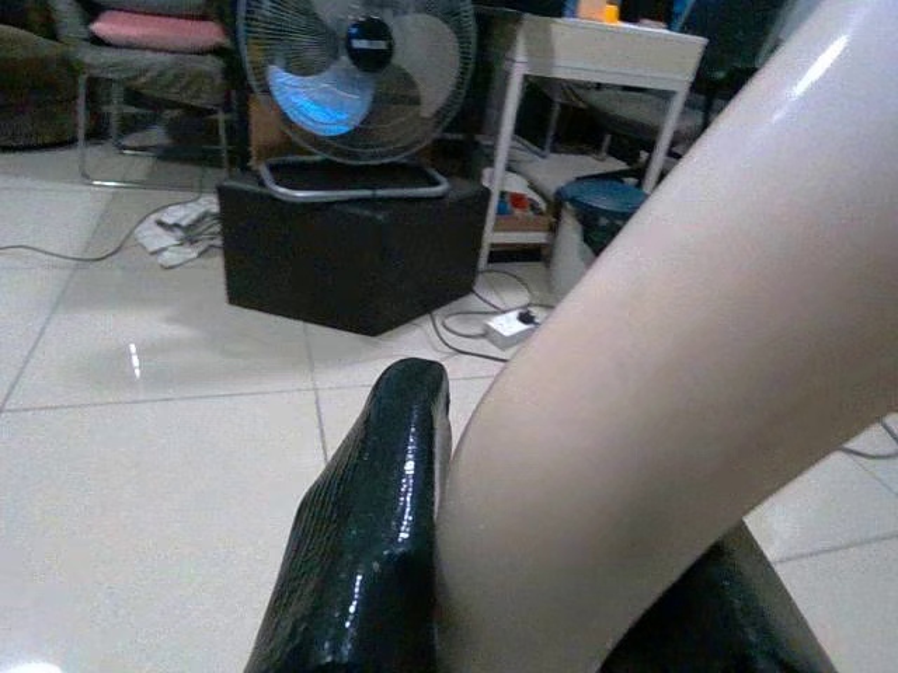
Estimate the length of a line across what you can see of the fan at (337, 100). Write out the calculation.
True size ≈ 35.4 cm
Edges: (271, 100), (460, 100)
Size in the image = 460 − 271 = 189 px
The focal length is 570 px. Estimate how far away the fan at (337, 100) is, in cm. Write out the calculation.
Depth = focal length × true size ÷ size in the image = 570 × 35.4 ÷ 189 = 106.8 cm
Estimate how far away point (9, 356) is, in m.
1.004
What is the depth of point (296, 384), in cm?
103.7
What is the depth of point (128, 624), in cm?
69.0
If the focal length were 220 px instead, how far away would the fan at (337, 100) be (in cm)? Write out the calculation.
Depth = focal length × true size ÷ size in the image = 220 × 35.4 ÷ 189 = 41.2 cm
